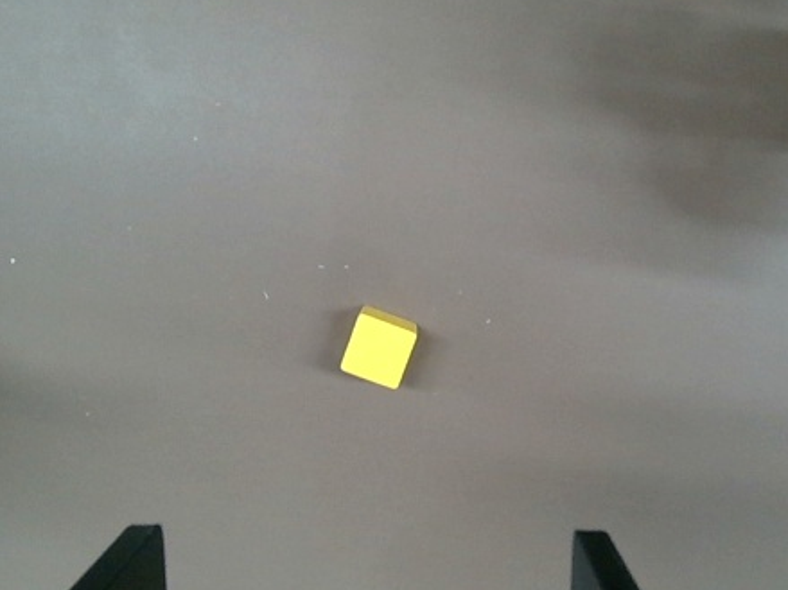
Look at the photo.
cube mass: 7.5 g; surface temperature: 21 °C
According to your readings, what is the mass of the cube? 7.5 g
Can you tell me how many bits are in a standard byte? Eight bits
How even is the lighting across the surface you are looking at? It is uneven, with a darker shadowy patch at the upper right and a paler area at the upper left.
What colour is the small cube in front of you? Bright yellow
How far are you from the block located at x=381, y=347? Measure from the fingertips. About 0.394 meters from the block located at x=381, y=347.
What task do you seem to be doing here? Possibly picking up a small object
